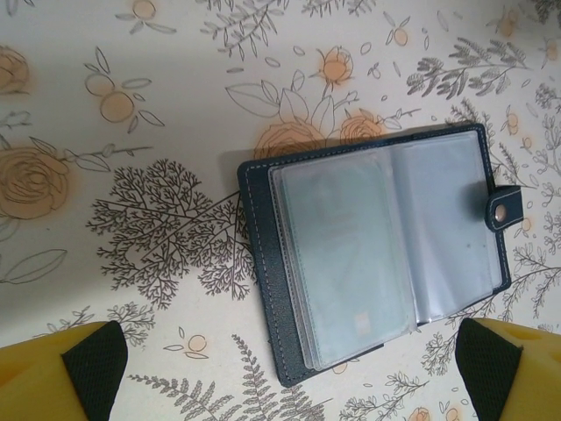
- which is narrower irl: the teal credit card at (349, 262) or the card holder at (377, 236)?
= teal credit card
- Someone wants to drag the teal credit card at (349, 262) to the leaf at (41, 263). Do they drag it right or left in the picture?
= left
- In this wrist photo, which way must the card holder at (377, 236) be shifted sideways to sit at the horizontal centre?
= left
